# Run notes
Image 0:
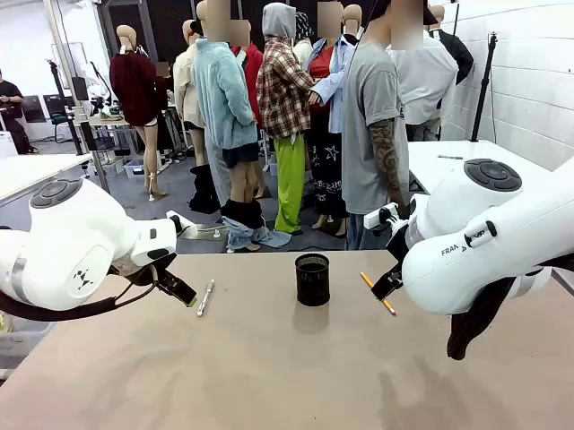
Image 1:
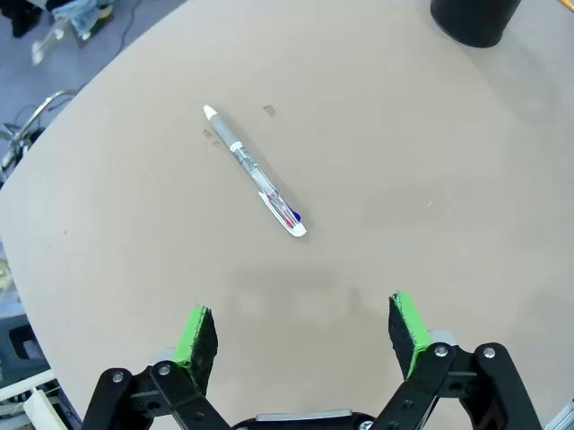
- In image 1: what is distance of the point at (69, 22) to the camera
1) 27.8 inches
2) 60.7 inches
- 2
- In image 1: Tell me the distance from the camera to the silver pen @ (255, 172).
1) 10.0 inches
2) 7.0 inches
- 1
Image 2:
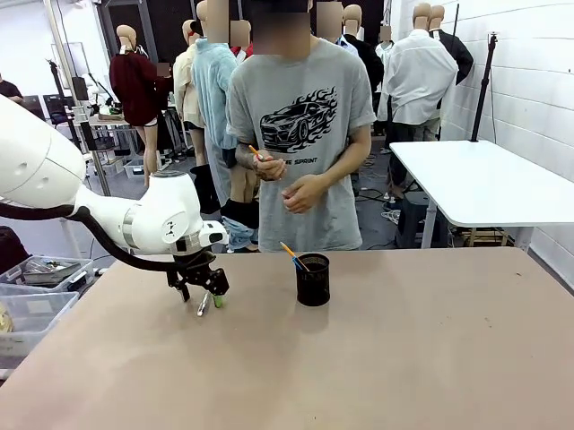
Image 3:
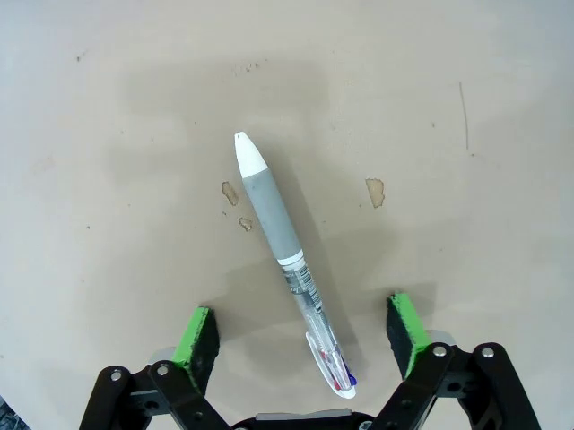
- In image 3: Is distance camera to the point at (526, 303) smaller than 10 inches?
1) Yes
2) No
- 1
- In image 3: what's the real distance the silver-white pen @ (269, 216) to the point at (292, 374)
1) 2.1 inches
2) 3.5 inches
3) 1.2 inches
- 2
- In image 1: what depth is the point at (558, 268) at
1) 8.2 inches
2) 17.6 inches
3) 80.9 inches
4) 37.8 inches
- 1
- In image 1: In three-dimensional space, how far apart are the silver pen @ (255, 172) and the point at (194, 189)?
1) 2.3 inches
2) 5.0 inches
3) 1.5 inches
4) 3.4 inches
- 1
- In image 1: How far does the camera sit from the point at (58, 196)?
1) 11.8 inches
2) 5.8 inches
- 1
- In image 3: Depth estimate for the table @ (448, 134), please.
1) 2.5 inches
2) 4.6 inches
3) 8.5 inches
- 2
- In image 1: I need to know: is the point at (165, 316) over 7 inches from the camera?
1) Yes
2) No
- 1
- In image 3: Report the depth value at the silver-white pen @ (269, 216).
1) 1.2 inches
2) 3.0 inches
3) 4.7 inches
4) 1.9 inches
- 3
